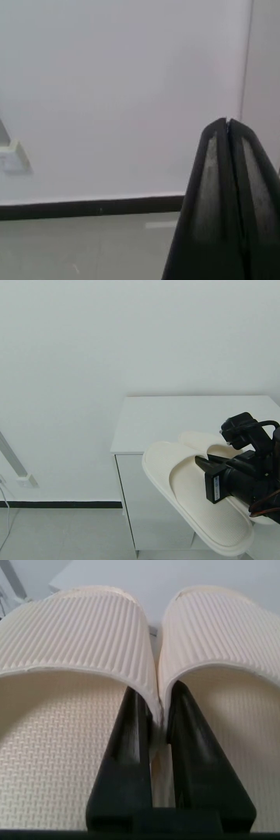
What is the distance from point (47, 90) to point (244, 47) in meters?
0.403

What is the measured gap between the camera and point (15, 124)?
843mm

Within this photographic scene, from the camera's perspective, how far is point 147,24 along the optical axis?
26.23 inches

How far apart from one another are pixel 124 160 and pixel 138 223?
8.56 inches

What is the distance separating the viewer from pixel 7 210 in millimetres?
1042

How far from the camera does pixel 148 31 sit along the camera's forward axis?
2.211 ft

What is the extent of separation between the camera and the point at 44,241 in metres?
1.025

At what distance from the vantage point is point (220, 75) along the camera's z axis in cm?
72.7

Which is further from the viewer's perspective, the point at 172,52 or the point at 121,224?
the point at 121,224

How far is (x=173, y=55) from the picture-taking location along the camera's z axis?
703 millimetres

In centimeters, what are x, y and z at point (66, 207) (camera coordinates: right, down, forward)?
(-19.3, 18.2, 102.5)

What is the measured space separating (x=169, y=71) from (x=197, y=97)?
89 millimetres

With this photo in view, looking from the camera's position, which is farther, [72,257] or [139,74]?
[72,257]

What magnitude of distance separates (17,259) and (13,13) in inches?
24.78

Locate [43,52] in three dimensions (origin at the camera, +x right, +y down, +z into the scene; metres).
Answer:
(-0.176, -0.165, 0.721)

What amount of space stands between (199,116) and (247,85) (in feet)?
0.490

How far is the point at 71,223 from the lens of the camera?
105.0cm

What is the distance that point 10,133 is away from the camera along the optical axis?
86.4cm

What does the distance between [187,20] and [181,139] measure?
29.1cm

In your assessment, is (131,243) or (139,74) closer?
(139,74)

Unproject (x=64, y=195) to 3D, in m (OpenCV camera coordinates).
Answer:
(-0.194, 0.146, 1.005)
